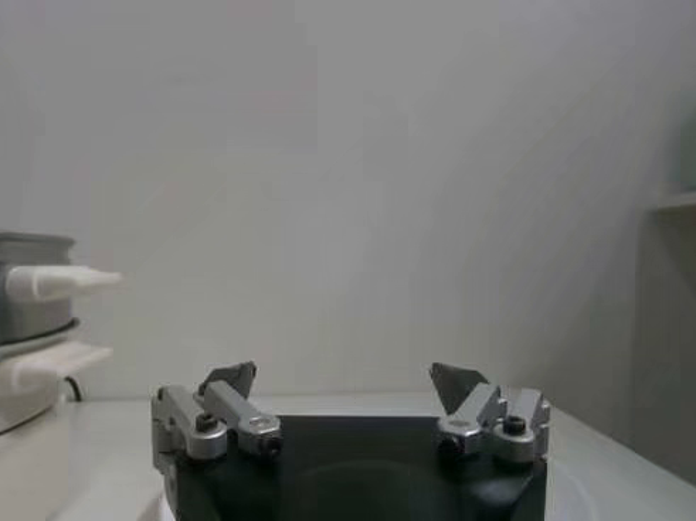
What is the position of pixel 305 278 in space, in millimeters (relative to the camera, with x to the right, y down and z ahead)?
(-62, 25, 661)

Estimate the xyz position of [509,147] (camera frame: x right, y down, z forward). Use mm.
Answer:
(227, -159, 669)

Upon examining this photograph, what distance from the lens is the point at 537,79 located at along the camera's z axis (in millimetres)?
668

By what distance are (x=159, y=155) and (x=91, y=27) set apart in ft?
0.668

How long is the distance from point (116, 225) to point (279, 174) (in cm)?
24.5

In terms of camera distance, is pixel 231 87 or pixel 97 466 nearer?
pixel 97 466

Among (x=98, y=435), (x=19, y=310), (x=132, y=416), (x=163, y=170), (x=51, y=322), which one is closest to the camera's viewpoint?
(x=19, y=310)

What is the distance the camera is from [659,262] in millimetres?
681

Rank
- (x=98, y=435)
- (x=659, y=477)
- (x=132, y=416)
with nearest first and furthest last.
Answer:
(x=659, y=477)
(x=98, y=435)
(x=132, y=416)

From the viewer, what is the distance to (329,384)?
2.186 ft

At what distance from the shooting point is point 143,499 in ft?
1.252

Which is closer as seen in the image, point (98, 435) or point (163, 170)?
point (98, 435)

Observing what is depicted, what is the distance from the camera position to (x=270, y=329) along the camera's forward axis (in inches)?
25.96

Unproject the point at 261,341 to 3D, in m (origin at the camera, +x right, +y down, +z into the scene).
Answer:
(-0.125, 0.117, 0.659)

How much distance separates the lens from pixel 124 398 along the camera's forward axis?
0.645 meters

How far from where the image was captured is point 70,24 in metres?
0.633

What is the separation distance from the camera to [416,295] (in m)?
0.669

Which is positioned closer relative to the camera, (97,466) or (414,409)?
(97,466)

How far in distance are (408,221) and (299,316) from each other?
206 mm

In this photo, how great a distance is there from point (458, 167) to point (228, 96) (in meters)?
0.342

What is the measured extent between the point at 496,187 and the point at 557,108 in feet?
0.462

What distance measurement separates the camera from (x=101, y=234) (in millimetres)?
644

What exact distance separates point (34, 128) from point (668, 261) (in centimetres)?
92.1
